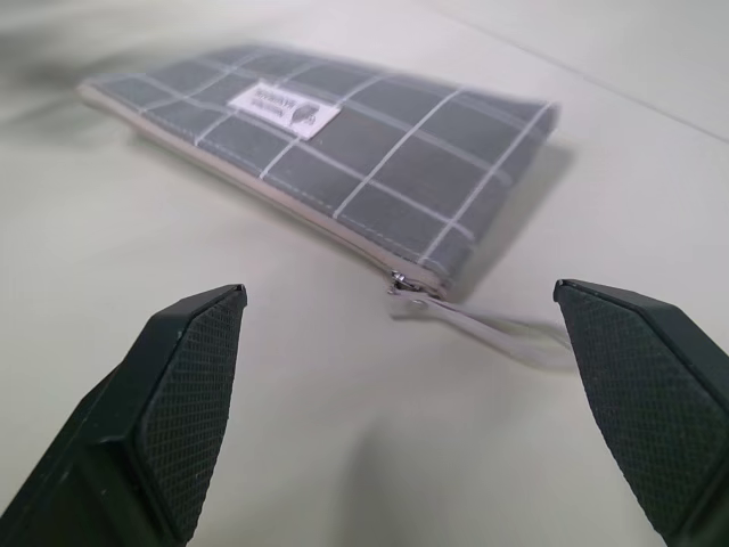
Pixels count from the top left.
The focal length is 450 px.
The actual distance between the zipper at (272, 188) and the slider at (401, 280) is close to 0.068 meters.
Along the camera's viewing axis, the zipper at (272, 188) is 0.189 meters out.
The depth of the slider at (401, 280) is 0.166 meters.
